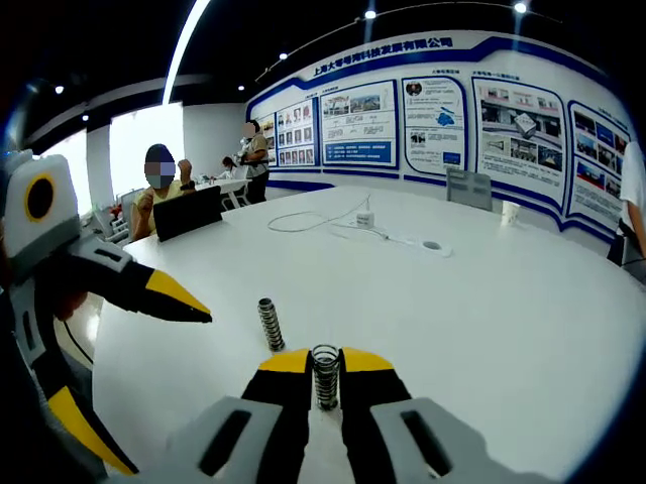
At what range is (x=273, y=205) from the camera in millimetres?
785

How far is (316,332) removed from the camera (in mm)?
212

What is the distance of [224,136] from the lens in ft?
12.557

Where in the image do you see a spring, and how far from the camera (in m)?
[324,376], 0.108 m

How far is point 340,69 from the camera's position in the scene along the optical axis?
6.686 feet

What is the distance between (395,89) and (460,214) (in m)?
1.947

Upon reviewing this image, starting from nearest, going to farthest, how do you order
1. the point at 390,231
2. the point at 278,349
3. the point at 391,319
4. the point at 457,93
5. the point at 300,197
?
the point at 278,349 < the point at 391,319 < the point at 390,231 < the point at 300,197 < the point at 457,93

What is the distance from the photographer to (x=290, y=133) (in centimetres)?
315.1

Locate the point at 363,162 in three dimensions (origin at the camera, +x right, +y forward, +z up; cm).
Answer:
(45.3, 242.2, 106.0)

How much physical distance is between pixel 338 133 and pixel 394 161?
0.896m

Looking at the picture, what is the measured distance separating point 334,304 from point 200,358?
0.170 metres

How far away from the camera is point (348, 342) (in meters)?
0.197

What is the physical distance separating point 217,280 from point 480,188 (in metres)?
1.897

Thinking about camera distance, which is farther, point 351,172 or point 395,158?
point 351,172

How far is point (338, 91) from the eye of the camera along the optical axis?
7.275 ft

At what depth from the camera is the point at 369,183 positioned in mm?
2466

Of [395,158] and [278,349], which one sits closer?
[278,349]

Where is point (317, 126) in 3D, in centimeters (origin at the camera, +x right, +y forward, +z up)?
(-13.5, 270.0, 177.5)
